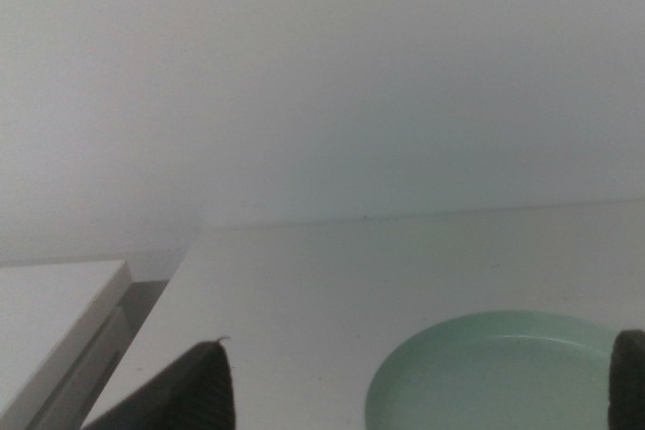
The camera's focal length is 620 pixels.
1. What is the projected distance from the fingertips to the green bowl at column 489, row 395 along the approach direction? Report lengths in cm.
About 22.9 centimeters
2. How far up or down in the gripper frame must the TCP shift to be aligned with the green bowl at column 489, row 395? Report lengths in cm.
Down: 17.2 centimeters
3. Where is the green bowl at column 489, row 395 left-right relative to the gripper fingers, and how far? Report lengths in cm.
Right: 5.2 centimeters
